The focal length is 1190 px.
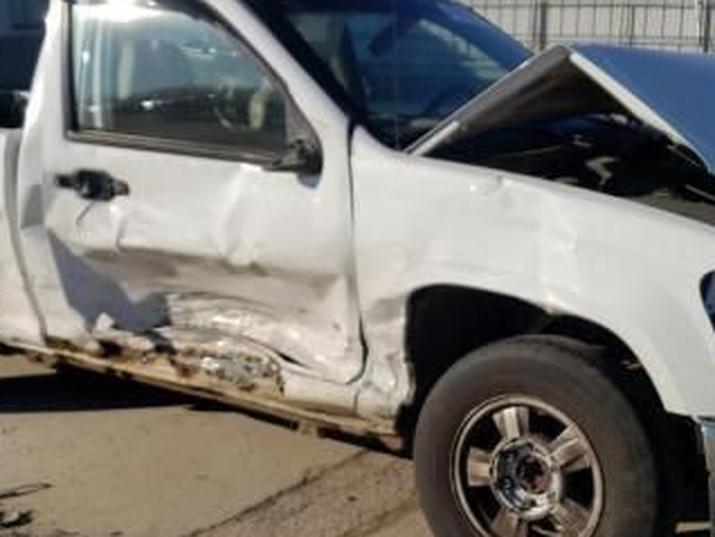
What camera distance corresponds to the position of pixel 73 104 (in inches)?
177

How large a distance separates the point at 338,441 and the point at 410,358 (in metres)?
1.13

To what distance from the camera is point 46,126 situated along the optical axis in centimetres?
451

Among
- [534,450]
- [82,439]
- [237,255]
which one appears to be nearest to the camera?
[534,450]

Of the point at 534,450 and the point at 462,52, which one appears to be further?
the point at 462,52

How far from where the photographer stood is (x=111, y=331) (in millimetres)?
4511

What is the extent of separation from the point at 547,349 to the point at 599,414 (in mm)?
247

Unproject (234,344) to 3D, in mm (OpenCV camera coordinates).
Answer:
(-433, 271, 4176)

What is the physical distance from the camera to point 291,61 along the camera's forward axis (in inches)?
155

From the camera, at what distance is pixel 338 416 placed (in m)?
3.96

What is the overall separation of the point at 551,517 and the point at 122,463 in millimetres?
1900

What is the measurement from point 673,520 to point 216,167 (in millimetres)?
1885

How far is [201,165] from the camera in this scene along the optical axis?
410 cm

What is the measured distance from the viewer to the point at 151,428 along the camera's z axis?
4.97 meters

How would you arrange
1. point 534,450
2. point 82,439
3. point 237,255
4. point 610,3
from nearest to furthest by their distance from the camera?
point 534,450
point 237,255
point 82,439
point 610,3

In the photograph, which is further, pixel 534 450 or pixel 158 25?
pixel 158 25

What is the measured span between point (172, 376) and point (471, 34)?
6.08 feet

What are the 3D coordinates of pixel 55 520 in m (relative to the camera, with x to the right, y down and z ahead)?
(-1.06, 0.88, 4.12)

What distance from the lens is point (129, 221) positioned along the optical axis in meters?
4.29

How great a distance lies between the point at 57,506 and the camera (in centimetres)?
423

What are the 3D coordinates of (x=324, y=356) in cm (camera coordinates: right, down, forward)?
(-11, 29, 395)

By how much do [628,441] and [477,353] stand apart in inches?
21.3

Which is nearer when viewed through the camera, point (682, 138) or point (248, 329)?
point (682, 138)
